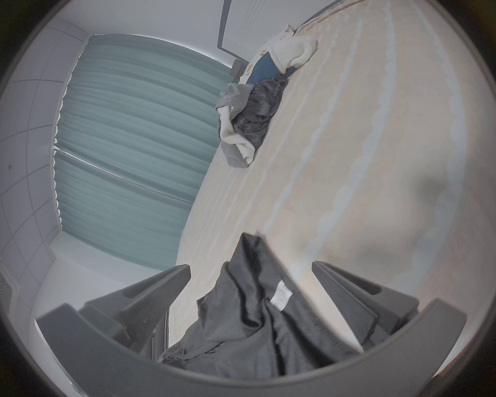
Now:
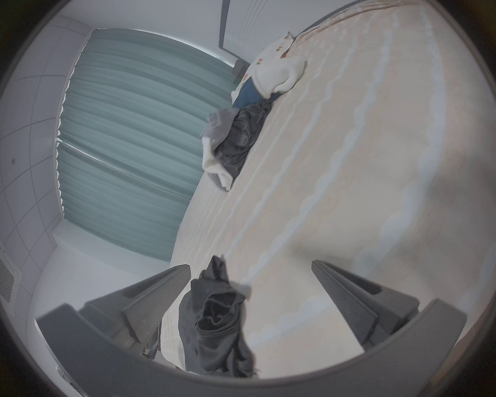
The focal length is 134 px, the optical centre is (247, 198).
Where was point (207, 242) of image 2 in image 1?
[226, 229]
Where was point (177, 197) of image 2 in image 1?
[179, 202]
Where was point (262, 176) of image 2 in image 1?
[301, 126]
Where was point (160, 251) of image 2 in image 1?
[161, 262]
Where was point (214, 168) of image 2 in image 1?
[233, 138]
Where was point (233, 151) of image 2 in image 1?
[255, 119]
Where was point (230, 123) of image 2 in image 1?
[247, 95]
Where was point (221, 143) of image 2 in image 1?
[240, 112]
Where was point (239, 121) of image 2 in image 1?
[256, 93]
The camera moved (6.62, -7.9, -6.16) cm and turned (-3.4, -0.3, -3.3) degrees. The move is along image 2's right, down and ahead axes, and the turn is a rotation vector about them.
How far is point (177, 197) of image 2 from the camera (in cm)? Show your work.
In image 1: (179, 202)
Lens distortion: too large to triangulate
Depth by eye ~ 173.6 cm
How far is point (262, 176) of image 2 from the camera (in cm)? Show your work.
In image 1: (301, 126)
Lens distortion: too large to triangulate
Depth by eye ~ 24.0 cm
